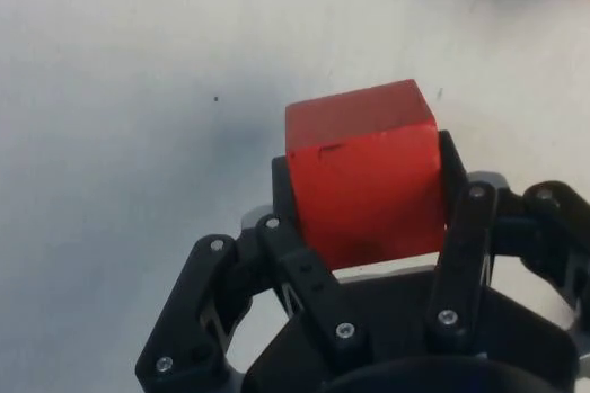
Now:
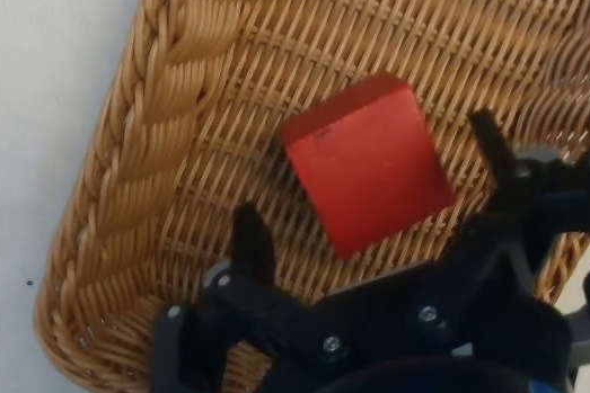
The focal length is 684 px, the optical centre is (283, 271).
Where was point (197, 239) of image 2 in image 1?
out of view
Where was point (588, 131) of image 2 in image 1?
out of view
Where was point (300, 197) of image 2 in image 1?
out of view
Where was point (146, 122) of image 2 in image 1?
out of view
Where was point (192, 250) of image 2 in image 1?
out of view
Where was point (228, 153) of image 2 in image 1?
out of view
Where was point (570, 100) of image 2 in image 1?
out of view
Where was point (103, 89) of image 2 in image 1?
out of view
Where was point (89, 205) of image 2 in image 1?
out of view
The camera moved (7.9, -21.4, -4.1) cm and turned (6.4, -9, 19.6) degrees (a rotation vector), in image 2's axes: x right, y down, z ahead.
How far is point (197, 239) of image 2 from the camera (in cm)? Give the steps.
Same point in image 1: out of view, so can't triangulate
Depth ≈ 31.5 cm
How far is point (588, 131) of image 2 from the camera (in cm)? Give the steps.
Same point in image 1: out of view, so can't triangulate
Depth ≈ 27.2 cm
